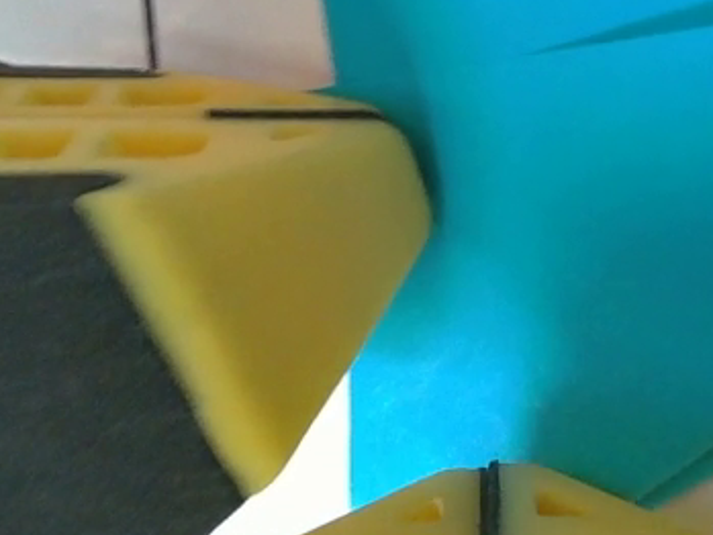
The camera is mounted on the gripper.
[request] Is the spot at pixel column 270, row 117 nearer the camera than the spot at pixel column 127, row 254, or is it the reverse?
[reply] The spot at pixel column 127, row 254.
[request] Find the depth of the spot at pixel column 703, row 405.
[reply] Around 0.078 metres.
[request] Report the depth value at the spot at pixel column 131, row 380.
[reply] Around 0.077 metres.
[request] Estimate the camera's range to the spot at pixel column 92, row 221.
[reply] Around 0.070 metres.
[request] Work out how far the spot at pixel column 131, row 380 is from the spot at pixel column 703, row 405.
[reply] Around 0.055 metres.
[request] How far back from the lens is the spot at pixel column 675, row 211?
[reply] Around 0.074 metres.
